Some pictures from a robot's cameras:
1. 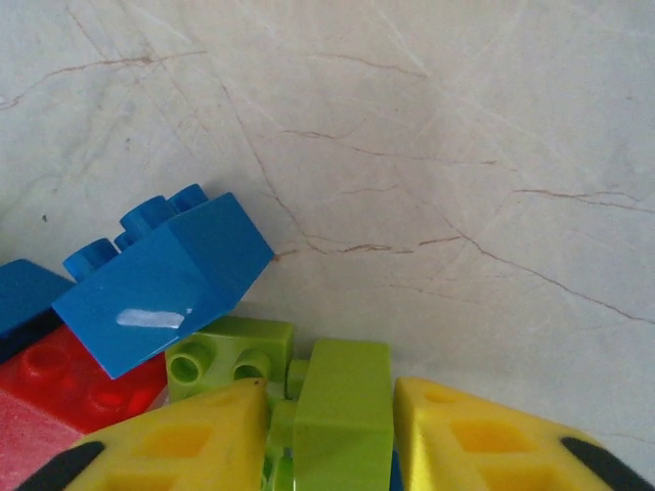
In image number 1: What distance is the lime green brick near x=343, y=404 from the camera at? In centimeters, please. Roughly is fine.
around 8 cm
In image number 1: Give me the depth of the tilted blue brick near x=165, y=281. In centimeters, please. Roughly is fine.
around 7 cm
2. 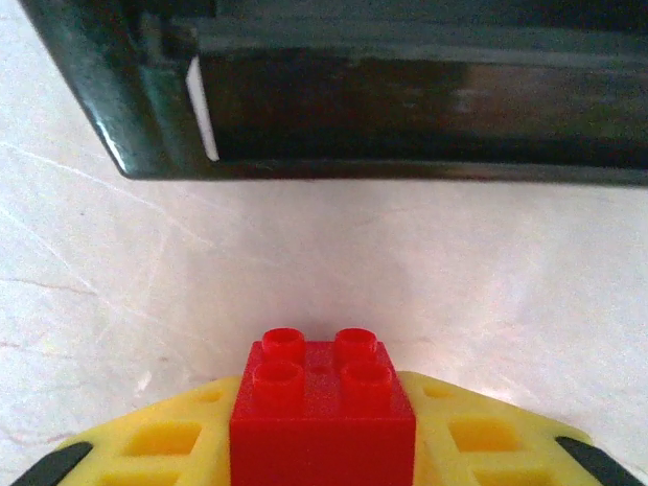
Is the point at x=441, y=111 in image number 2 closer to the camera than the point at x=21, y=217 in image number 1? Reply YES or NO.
YES
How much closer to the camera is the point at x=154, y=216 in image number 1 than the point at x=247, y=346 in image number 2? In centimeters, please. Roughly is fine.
3 cm
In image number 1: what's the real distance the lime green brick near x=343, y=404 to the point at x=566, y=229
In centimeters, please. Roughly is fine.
around 6 cm
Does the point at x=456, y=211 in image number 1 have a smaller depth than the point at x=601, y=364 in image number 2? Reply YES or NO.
YES
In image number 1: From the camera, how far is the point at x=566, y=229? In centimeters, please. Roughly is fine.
around 9 cm
